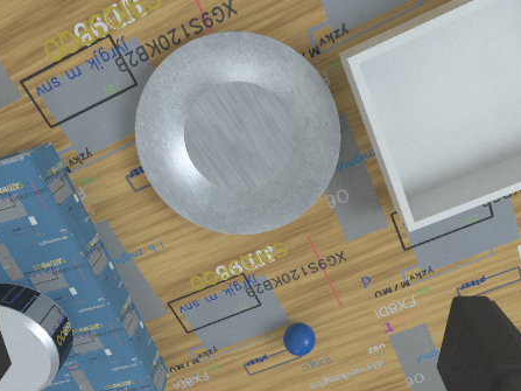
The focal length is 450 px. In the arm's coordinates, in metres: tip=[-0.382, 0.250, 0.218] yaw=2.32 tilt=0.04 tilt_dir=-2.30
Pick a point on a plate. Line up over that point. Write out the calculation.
Plate: at (238, 133)
Spot straight below the gripper: (257, 123)
Gap right in the picture ≈ -0.013 m
Gap up in the picture ≈ -0.007 m
Picture right, in the arm's axes = (cos(yaw), sin(yaw)) = (cos(2.32), sin(2.32)) = (-0.681, 0.732)
Picture up, in the arm's axes = (-sin(yaw), cos(yaw)) = (-0.732, -0.681)
Move = gap right × picture right + gap up × picture up = -0.013 × (-0.681, 0.732) + (-0.007) × (-0.732, -0.681) = (0.014, -0.005) m
New position = tip + move = (-0.382, 0.250) + (0.014, -0.005) = (-0.368, 0.245) m
Distance to move = √(0.014² + (-0.005)²) = 0.015 m
Lined up before moving (within 0.02 m)? 0.015 < 0.02, so yes
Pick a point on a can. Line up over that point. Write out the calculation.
Can: at (29, 337)
Spot straight below the gripper: (257, 123)
Gap right in the picture ≈ -0.157 m
Gap up in the picture ≈ -0.138 m
Picture right, in the arm's axes = (cos(yaw), sin(yaw)) = (cos(2.32), sin(2.32)) = (-0.681, 0.732)
Picture up, in the arm's axes = (-sin(yaw), cos(yaw)) = (-0.732, -0.681)
Move = gap right × picture right + gap up × picture up = -0.157 × (-0.681, 0.732) + (-0.138) × (-0.732, -0.681) = (0.208, -0.021) m
New position = tip + move = (-0.382, 0.250) + (0.208, -0.021) = (-0.174, 0.229) m
Distance to move = √(0.208² + (-0.021)²) = 0.209 m
Lined up before moving (within 0.02 m)? 0.209 ≥ 0.02, so no
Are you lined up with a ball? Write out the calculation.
Ball: at (298, 339)
Spot straight below the gripper: (257, 123)
Gap right in the picture ≈ 0.035 m
Gap up in the picture ≈ -0.171 m
Picture right, in the arm's axes = (cos(yaw), sin(yaw)) = (cos(2.32), sin(2.32)) = (-0.681, 0.732)
Picture up, in the arm's axes = (-sin(yaw), cos(yaw)) = (-0.732, -0.681)
Move = gap right × picture right + gap up × picture up = 0.035 × (-0.681, 0.732) + (-0.171) × (-0.732, -0.681) = (0.101, 0.142) m
New position = tip + move = (-0.382, 0.250) + (0.101, 0.142) = (-0.281, 0.392) m
Distance to move = √(0.101² + 0.142²) = 0.174 m
Lined up (within 0.02 m)? 0.174 ≥ 0.02, so no
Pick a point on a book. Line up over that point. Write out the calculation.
Book: at (76, 274)
Spot straight below the gripper: (257, 123)
Gap right in the picture ≈ -0.134 m
Gap up in the picture ≈ -0.107 m
Picture right, in the arm's axes = (cos(yaw), sin(yaw)) = (cos(2.32), sin(2.32)) = (-0.681, 0.732)
Picture up, in the arm's axes = (-sin(yaw), cos(yaw)) = (-0.732, -0.681)
Move = gap right × picture right + gap up × picture up = -0.134 × (-0.681, 0.732) + (-0.107) × (-0.732, -0.681) = (0.170, -0.025) m
New position = tip + move = (-0.382, 0.250) + (0.170, -0.025) = (-0.212, 0.225) m
Distance to move = √(0.170² + (-0.025)²) = 0.172 m
Lined up before moving (within 0.02 m)? 0.172 ≥ 0.02, so no
